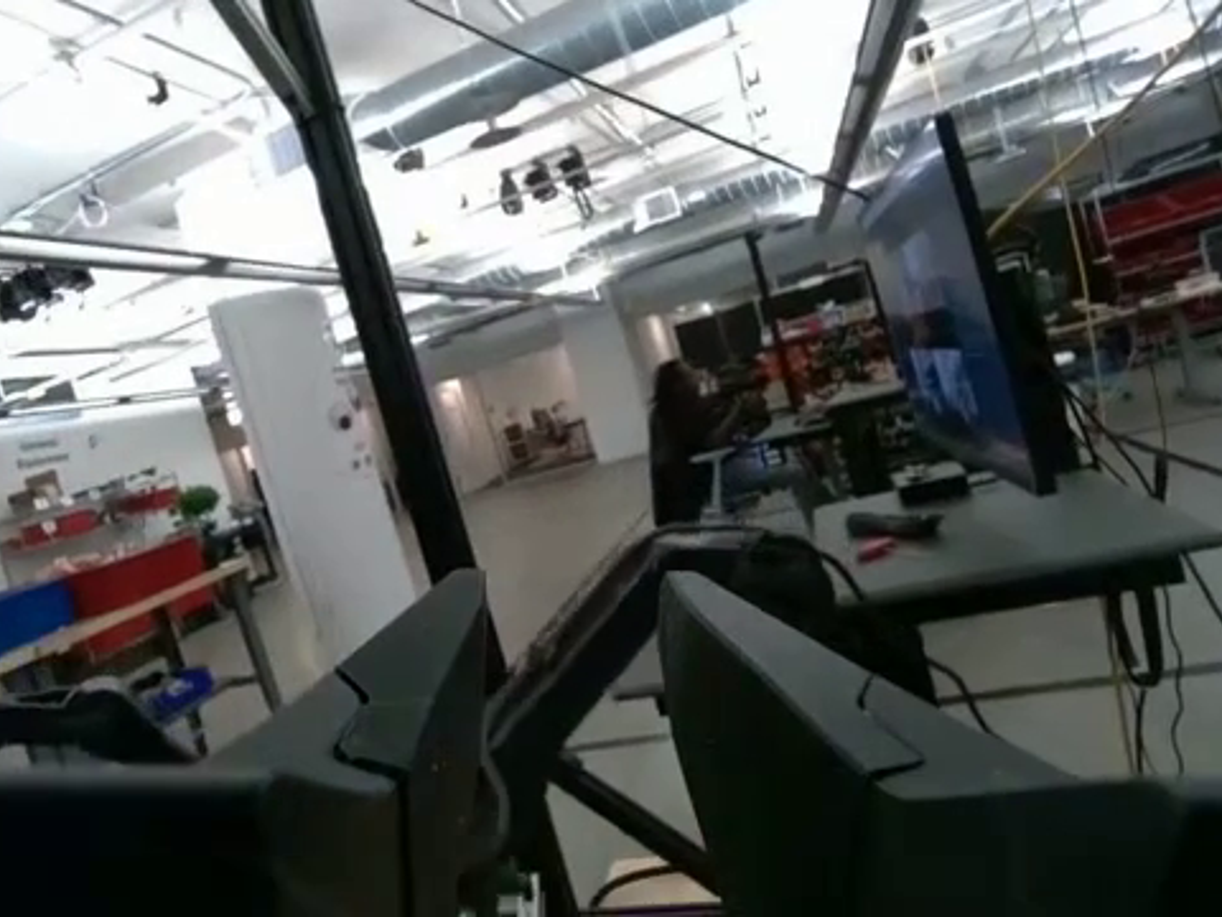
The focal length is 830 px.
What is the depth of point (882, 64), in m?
3.492
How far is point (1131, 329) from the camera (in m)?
5.105
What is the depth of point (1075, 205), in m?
4.906
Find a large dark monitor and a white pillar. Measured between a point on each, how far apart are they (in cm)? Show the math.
Large dark monitor: at (968, 342), depth ~ 99.6 cm
White pillar: at (301, 419), depth ~ 475.4 cm
Gap across the image ~ 168.9 cm
Depth gap = 475.4 - 99.6 = 375.8 cm
Straight-line distance = sqrt(gap across the image**2 + depth gap**2) = sqrt(168.9**2 + 375.8**2) = 412.0 cm
